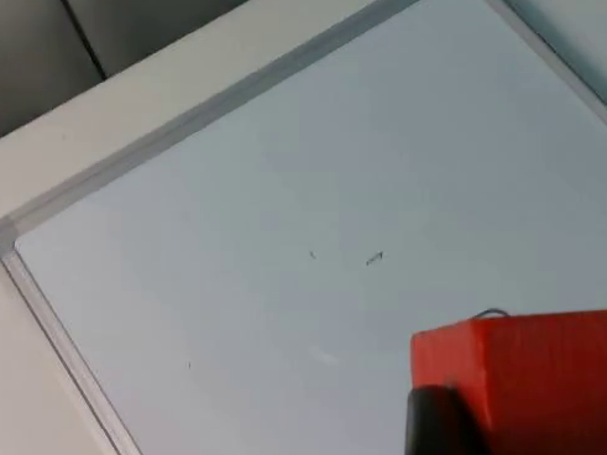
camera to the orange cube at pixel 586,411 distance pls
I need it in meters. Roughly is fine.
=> 0.11 meters
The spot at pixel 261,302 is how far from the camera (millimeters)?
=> 470 millimeters
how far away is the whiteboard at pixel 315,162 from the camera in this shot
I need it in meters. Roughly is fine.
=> 0.51 meters
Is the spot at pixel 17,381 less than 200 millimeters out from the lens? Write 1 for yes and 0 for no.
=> 0
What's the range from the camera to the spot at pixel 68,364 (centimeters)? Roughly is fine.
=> 46 centimeters
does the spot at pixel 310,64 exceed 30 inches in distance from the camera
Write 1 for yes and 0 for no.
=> 0
